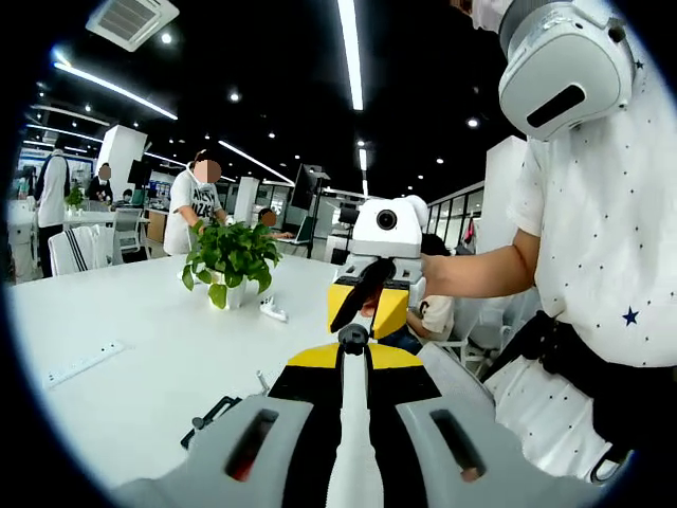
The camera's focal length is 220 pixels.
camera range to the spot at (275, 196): 5.7 m
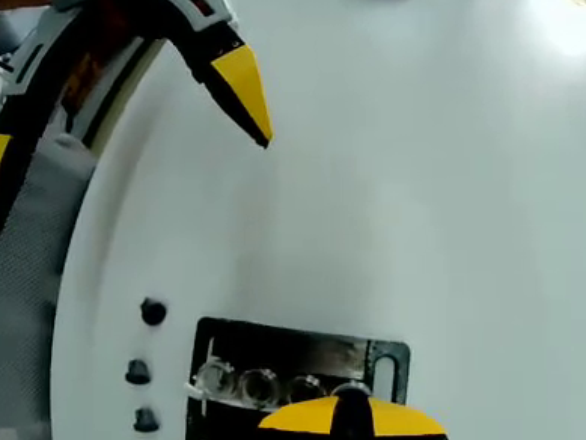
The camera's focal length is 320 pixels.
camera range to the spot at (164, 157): 0.3 m
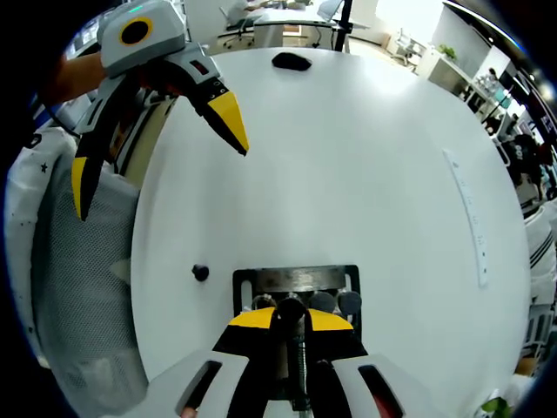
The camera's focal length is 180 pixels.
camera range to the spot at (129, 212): 0.2 m
